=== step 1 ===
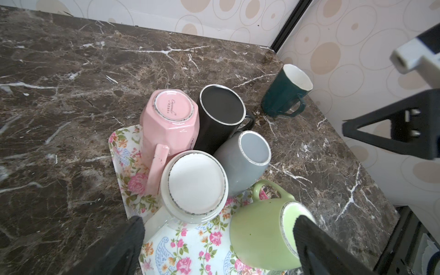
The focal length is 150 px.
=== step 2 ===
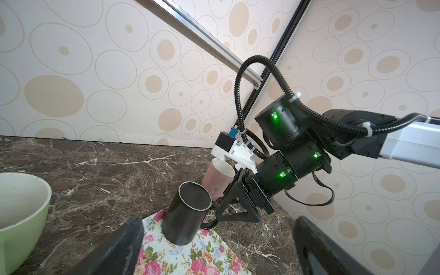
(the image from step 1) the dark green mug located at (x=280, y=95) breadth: 95 mm
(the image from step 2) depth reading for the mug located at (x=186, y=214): 304 mm
